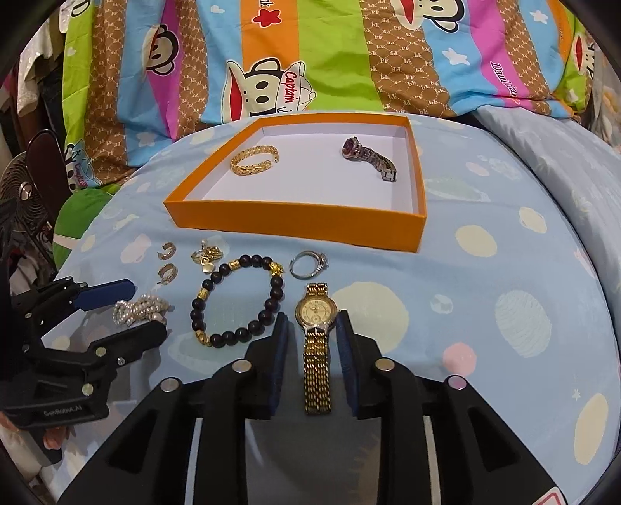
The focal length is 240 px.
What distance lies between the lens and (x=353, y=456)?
8.0 centimetres

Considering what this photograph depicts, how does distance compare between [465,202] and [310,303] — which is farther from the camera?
[465,202]

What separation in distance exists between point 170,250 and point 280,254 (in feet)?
0.347

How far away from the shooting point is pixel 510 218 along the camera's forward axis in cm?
15.6

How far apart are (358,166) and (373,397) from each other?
213 millimetres

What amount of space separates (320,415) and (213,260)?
0.129 metres

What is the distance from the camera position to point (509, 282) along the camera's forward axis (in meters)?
0.120

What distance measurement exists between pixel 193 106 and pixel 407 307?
0.637 metres

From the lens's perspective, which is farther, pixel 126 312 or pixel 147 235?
pixel 147 235

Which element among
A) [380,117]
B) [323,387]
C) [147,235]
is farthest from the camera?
[380,117]

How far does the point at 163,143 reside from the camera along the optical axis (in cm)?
52.6

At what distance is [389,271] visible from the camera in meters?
0.142

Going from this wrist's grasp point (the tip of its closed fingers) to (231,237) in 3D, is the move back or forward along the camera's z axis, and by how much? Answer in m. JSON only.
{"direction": "forward", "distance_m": 0.050}

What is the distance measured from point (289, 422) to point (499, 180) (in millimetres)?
290

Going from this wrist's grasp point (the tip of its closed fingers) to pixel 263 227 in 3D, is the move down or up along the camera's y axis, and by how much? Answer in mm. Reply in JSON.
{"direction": "up", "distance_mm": 61}

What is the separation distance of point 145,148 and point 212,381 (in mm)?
706

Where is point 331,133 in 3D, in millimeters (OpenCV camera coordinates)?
(26, -171, 288)

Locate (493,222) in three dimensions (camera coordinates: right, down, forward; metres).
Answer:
(0.150, -0.032, 0.156)

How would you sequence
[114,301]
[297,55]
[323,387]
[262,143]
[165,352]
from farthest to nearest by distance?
[297,55]
[262,143]
[114,301]
[165,352]
[323,387]

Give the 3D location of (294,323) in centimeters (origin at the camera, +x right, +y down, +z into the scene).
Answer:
(-0.9, 3.4, 12.9)

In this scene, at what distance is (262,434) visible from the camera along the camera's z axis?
9.2 cm

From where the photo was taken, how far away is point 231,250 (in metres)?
0.173

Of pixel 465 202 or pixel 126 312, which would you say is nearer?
pixel 126 312

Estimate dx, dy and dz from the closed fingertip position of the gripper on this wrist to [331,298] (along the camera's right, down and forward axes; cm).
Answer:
(1.0, -1.5, 0.7)

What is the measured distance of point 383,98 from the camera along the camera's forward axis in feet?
1.245

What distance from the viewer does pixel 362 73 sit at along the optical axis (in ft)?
1.237

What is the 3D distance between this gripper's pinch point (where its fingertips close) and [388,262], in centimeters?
6.2
